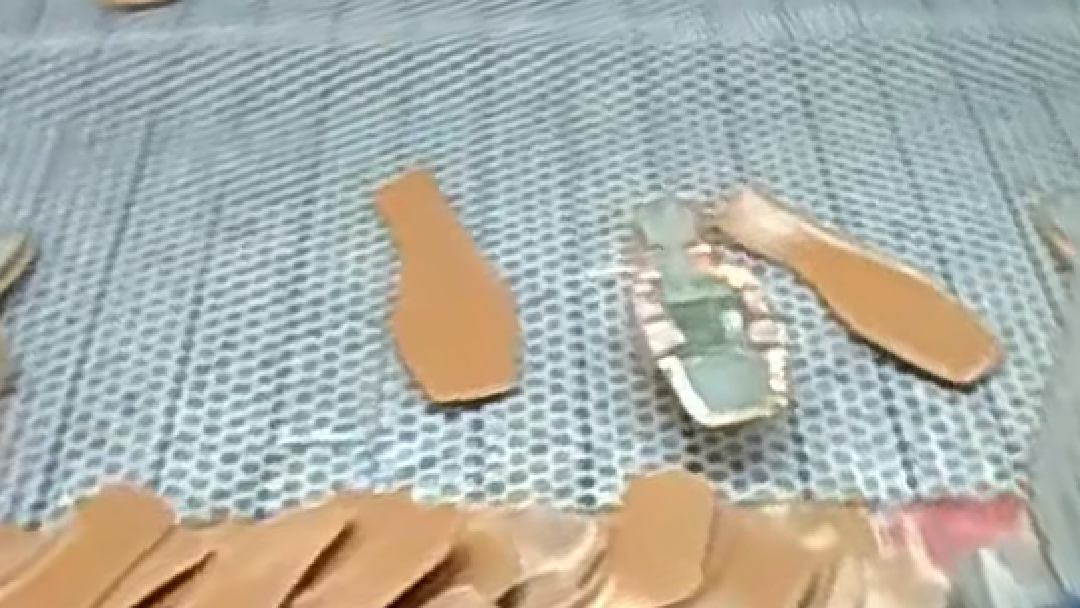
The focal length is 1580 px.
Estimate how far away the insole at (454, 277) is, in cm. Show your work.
Endpoints: (423, 169), (469, 406)
Physical size ≈ 17.4 cm
Size in pixels = sqrt((469 - 423)^2 + (406 - 169)^2) = 241 px
Distance from the camera = focal length * physical size / size in pixels = 1580 * 17.4 / 241 = 114.1 cm
